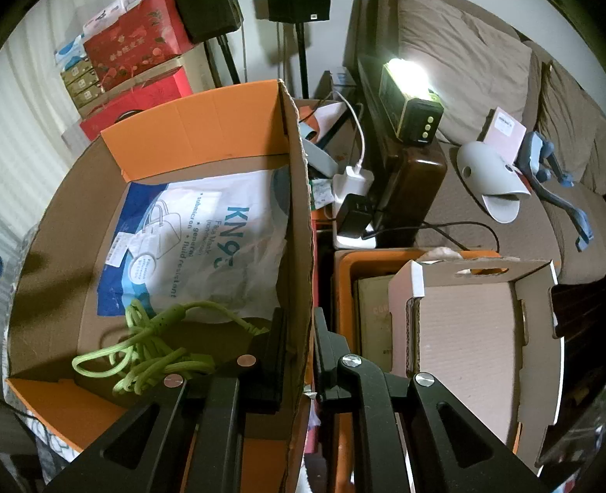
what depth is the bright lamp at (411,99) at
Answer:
0.245 m
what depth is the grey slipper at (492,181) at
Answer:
0.403 m
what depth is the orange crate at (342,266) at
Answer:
0.278 m
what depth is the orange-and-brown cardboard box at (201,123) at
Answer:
0.219 m
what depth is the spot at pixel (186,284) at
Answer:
0.177 m
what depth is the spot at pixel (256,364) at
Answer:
0.075 m
